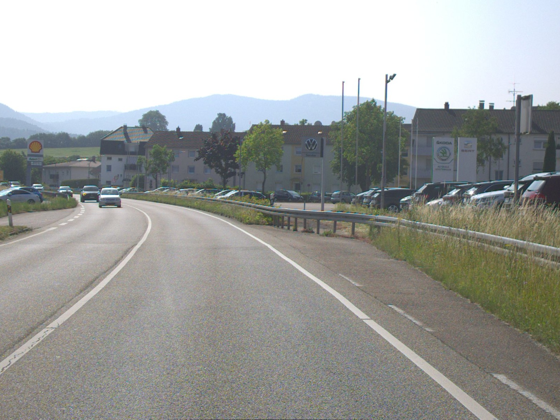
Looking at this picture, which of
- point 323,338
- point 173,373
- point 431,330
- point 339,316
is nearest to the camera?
point 173,373

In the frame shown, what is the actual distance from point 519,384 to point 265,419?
2.60 metres

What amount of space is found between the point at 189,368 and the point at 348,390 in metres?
1.59

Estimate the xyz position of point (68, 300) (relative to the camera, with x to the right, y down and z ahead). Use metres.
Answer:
(-2.95, 1.25, 16.66)

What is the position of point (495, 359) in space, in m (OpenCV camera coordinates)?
(2.02, 1.40, 11.28)

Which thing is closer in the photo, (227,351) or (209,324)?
(227,351)

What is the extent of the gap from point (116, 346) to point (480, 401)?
4248 millimetres

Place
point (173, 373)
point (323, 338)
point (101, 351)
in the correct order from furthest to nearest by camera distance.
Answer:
point (323, 338), point (101, 351), point (173, 373)

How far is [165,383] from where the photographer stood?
9507 millimetres

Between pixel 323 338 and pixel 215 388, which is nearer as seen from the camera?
pixel 215 388

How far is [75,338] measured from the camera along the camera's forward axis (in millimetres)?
12316

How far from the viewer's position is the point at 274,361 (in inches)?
427

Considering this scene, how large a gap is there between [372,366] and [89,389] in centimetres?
265

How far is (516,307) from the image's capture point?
15340mm

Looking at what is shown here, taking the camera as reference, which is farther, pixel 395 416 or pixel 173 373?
pixel 173 373

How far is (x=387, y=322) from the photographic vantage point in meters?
14.2

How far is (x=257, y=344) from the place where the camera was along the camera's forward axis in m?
12.0

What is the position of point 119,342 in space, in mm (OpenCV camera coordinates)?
(-1622, 1336, 12118)

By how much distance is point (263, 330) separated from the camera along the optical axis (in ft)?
43.3

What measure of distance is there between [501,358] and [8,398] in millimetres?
4759

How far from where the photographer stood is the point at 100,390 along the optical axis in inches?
365

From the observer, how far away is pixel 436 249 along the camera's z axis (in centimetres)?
2527

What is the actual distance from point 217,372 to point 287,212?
37783mm
